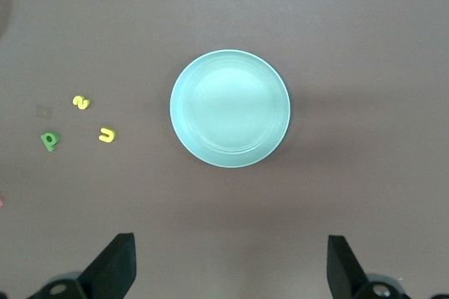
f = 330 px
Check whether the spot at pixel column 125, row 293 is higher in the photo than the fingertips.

No.

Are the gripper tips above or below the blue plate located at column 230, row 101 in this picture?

Below.

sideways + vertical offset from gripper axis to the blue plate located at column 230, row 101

29 millimeters to the left, then 52 millimeters up.

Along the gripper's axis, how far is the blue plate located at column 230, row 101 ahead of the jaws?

406 millimeters.

